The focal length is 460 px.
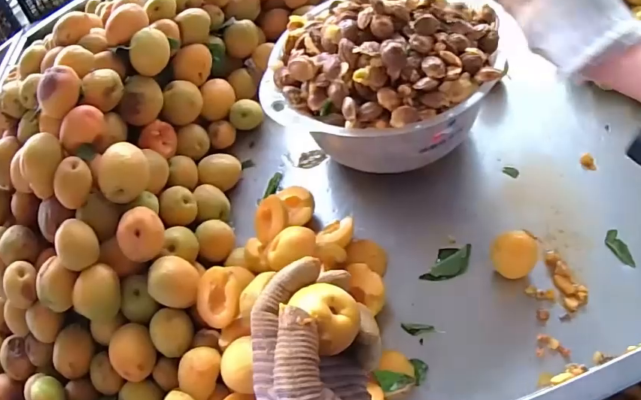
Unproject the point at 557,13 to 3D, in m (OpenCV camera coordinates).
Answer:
(0.145, -0.129, 0.259)

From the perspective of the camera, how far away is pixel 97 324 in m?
0.422

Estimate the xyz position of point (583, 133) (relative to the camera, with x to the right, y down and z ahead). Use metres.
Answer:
(0.318, -0.091, 0.503)

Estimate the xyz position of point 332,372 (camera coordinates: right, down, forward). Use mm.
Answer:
(4, 109, 285)

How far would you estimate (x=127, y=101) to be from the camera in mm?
493

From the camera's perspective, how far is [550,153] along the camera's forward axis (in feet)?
1.611

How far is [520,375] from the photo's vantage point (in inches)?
14.52

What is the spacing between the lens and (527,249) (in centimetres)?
39.5

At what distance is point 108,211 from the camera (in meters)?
0.431

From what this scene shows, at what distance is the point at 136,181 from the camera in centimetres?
43.9

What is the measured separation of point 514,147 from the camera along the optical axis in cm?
51.5

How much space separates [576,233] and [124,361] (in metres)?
0.473

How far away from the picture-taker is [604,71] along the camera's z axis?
24.9 cm
